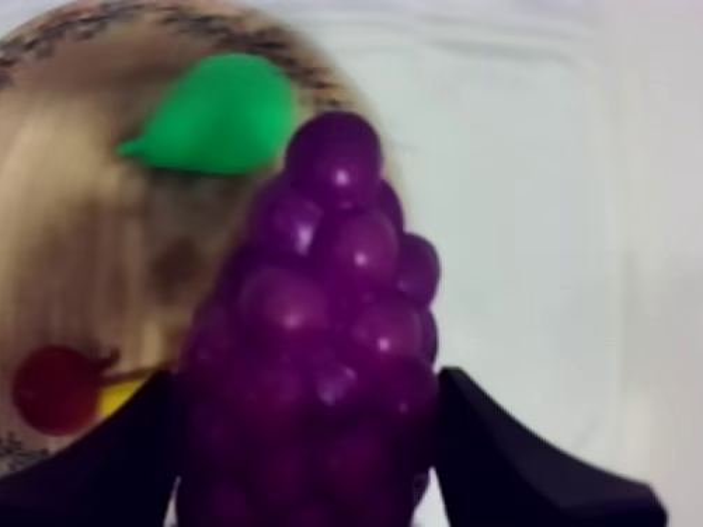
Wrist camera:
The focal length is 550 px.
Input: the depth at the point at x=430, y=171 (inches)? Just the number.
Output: 14.0
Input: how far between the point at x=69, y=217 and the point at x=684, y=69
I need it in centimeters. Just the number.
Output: 48.1
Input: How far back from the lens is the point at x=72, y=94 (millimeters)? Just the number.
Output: 258
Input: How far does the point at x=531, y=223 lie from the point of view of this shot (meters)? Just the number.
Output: 0.391
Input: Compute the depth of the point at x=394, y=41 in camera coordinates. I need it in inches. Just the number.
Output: 13.3
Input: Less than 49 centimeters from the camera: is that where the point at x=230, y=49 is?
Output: yes
